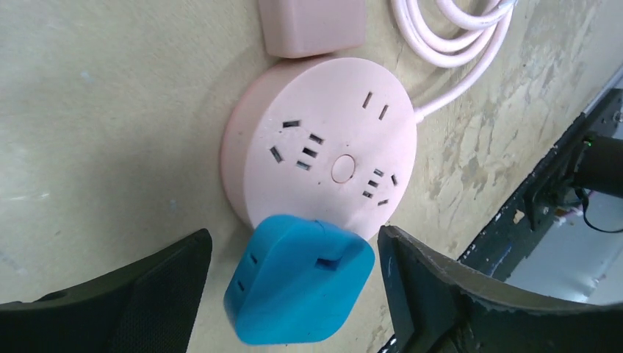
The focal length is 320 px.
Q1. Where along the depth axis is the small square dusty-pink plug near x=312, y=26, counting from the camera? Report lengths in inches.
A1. 4.8in

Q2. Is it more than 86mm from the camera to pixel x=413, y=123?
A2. yes

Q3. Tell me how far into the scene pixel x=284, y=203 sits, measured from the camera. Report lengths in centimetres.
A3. 13.6cm

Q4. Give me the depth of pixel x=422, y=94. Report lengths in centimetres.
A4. 20.5cm

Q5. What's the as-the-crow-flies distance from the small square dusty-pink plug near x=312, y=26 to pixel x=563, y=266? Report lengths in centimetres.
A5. 61.4cm

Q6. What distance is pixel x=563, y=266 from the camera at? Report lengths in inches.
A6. 20.6in

